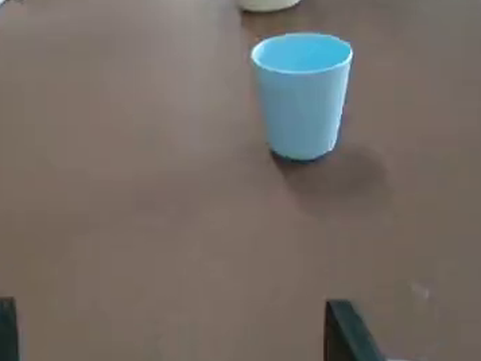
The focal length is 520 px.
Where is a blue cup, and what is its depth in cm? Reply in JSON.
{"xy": [309, 89], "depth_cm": 38.0}
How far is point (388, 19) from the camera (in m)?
0.651
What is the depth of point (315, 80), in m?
0.374
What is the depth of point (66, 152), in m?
0.490
